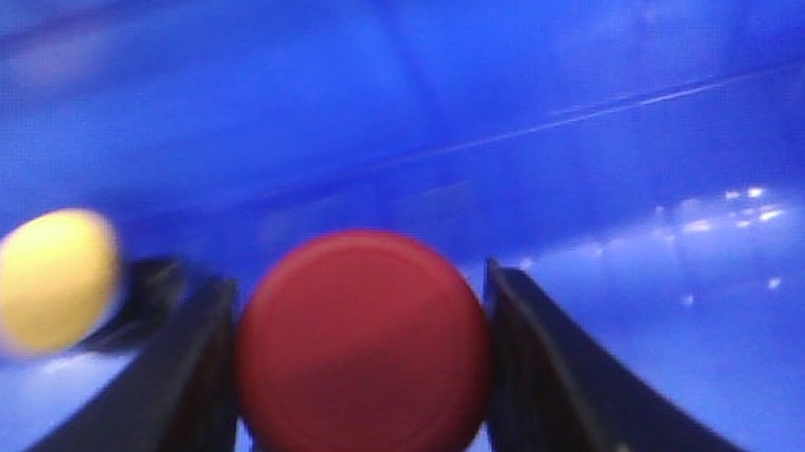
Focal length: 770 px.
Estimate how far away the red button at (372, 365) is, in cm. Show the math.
True span: about 3.3 cm
Opposite edges: (237, 365), (490, 365)
Span in the image = 490 - 237 = 253 px
Distance = focal length * true span / span in the image = 770 * 3.3 / 253 = 10.0 cm
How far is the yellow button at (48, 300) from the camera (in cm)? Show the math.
True span: about 3.9 cm
Opposite edges: (48, 214), (48, 353)
Span in the image = 353 - 214 = 139 px
Distance = focal length * true span / span in the image = 770 * 3.9 / 139 = 21.6 cm
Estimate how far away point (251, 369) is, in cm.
9.9
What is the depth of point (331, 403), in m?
0.097
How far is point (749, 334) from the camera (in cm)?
21.1
